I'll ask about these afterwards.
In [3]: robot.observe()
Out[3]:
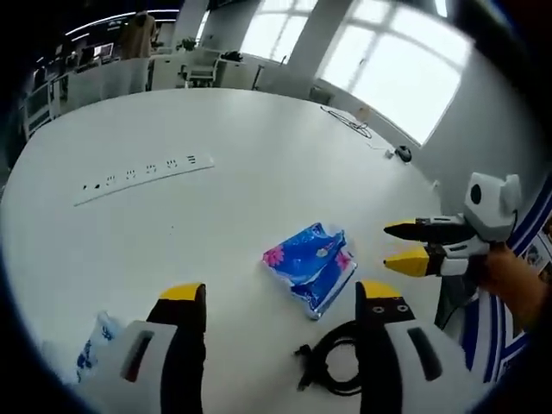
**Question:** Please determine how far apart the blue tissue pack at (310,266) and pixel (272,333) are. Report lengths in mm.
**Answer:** ~104 millimeters.

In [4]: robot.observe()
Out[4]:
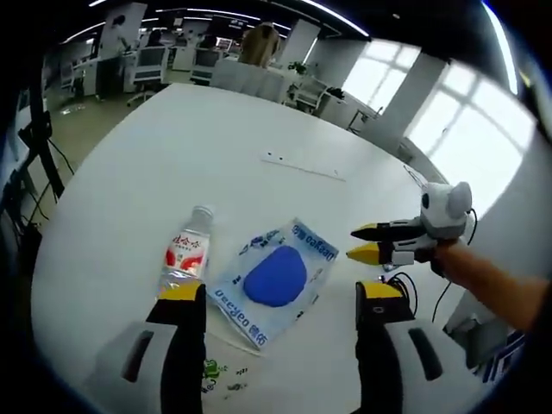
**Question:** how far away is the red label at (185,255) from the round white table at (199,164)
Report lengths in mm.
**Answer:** ~241 millimeters.

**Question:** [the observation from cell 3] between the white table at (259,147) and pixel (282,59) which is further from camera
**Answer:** Pixel (282,59).

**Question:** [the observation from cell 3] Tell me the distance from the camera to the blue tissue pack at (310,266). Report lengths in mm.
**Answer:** ~235 millimeters.

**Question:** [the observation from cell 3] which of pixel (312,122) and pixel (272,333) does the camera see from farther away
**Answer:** Pixel (312,122).

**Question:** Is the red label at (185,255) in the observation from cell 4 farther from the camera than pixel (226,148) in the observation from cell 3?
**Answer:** No.

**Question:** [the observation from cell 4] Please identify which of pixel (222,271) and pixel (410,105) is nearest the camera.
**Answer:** Pixel (222,271).

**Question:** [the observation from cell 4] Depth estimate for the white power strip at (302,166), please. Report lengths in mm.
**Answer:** ~509 millimeters.

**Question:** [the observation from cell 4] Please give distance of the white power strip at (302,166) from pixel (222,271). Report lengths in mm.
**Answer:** ~370 millimeters.

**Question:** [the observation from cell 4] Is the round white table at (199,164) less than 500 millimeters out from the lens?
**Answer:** Yes.

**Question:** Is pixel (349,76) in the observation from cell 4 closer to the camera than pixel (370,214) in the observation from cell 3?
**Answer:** No.

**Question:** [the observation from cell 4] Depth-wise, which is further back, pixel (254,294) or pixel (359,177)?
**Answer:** Pixel (359,177).

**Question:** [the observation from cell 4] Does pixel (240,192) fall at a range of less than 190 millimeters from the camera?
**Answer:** No.

